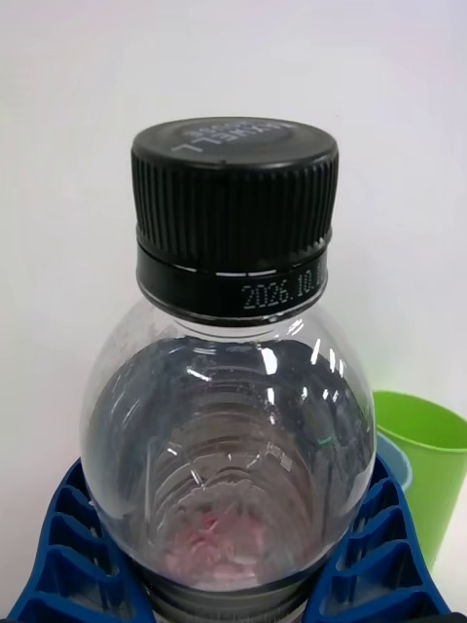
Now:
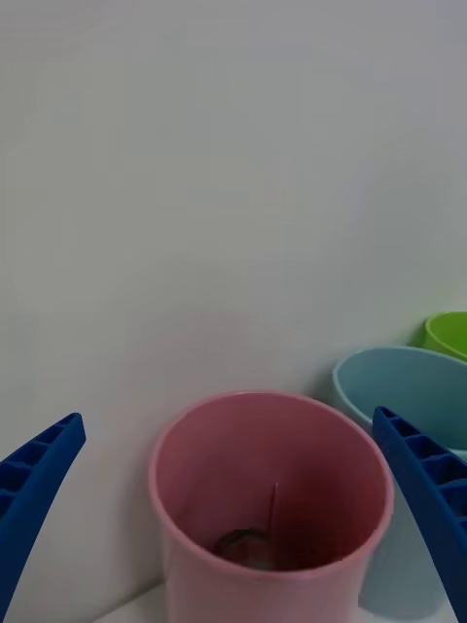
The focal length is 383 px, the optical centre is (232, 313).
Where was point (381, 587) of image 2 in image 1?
out of view
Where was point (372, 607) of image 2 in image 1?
out of view
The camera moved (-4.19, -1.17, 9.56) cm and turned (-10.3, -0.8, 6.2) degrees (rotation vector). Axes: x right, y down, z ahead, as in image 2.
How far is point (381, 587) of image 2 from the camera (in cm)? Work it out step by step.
Match in image 1: out of view, so can't triangulate
Depth by eye ≈ 36.0 cm
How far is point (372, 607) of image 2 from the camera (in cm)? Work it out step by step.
Match in image 1: out of view, so can't triangulate
Depth by eye ≈ 37.6 cm
